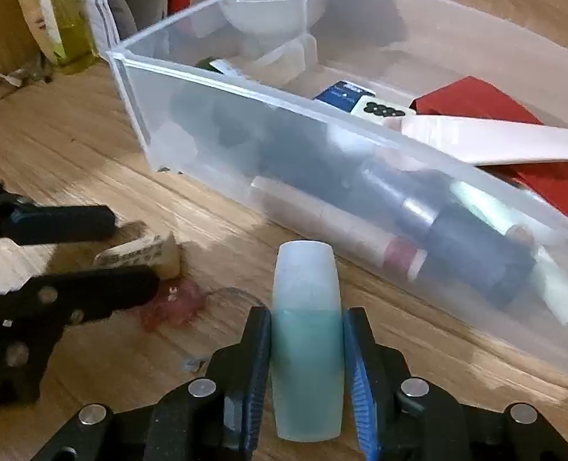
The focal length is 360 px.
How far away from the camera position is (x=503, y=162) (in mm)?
134

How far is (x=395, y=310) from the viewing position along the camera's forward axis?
141 millimetres

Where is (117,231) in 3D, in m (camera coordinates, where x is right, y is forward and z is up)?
(-0.087, 0.176, 0.000)

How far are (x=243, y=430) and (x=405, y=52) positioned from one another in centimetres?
23.9

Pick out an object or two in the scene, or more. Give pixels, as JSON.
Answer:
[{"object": "ring", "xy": [172, 304]}]

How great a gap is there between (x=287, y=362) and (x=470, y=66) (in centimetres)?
20.8

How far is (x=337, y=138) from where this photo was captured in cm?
10.3

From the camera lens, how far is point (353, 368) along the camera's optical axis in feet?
0.307

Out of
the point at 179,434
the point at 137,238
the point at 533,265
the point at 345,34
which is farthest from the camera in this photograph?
the point at 345,34

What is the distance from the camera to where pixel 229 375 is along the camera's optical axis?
8.3 centimetres

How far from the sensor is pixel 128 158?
210mm

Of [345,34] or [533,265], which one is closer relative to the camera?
[533,265]

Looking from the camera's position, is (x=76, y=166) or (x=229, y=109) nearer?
(x=229, y=109)

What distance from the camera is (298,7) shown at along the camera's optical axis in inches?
8.87

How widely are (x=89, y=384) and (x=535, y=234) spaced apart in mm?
169

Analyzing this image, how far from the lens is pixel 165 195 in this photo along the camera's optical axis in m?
0.188

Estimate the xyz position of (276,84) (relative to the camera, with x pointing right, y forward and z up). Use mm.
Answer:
(-6, 240, 102)

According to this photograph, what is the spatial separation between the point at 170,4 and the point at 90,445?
1.087 feet
